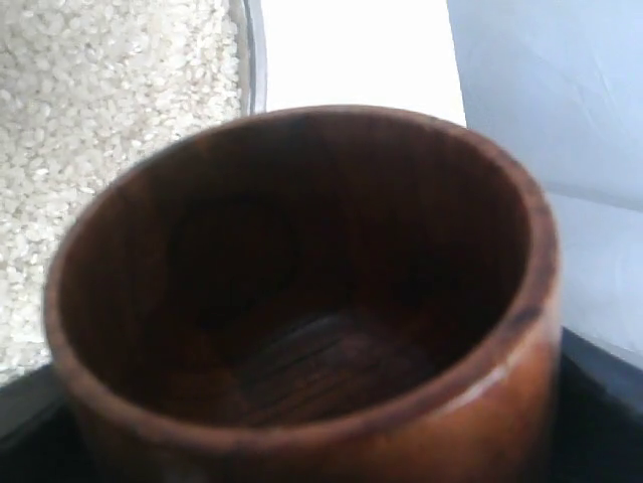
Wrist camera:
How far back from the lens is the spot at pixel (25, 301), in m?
The z-distance from the camera to the spot at pixel (25, 301) is 0.161 m.
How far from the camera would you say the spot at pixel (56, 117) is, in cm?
Measured from the camera, the spot at pixel (56, 117) is 16.6 cm away.
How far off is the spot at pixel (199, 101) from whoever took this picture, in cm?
The range from the camera to the spot at pixel (199, 101) is 18.6 cm.
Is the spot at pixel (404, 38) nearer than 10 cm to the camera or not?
no
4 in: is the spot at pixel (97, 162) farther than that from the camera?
yes
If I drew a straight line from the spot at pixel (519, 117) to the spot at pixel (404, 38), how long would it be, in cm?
A string stretched from the spot at pixel (519, 117) to the spot at pixel (404, 38) would measure 27.9 cm.
